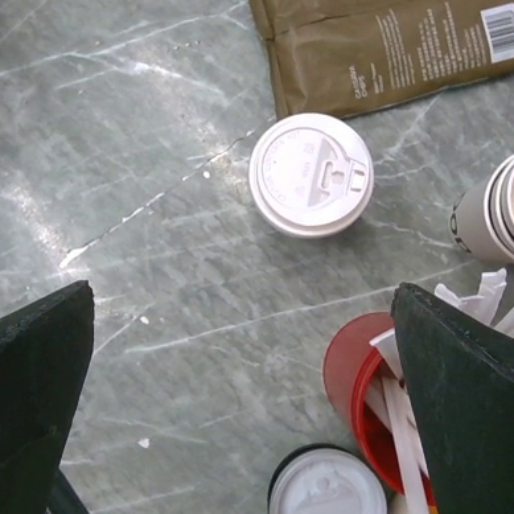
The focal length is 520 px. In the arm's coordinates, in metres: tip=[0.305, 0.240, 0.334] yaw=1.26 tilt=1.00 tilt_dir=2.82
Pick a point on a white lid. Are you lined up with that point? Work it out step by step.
White lid: at (309, 164)
Going straight down, the gripper lands at: (254, 294)
Error right in the image: about 0.040 m
Error up in the image: about 0.089 m
Image right, in the arm's axes = (cos(yaw), sin(yaw)) = (cos(1.26), sin(1.26)) = (0.306, 0.952)
Image up, in the arm's axes = (-sin(yaw), cos(yaw)) = (-0.952, 0.306)
Move = error right * image right + error up * image up = 0.040 * (0.306, 0.952) + 0.089 * (-0.952, 0.306) = (-0.072, 0.065) m
New position = tip + move = (0.305, 0.240) + (-0.072, 0.065) = (0.233, 0.305) m
Distance to move = sqrt((-0.072)^2 + 0.065^2) = 0.097 m
Lined up (within 0.02 m)? 0.097 >= 0.02, so no
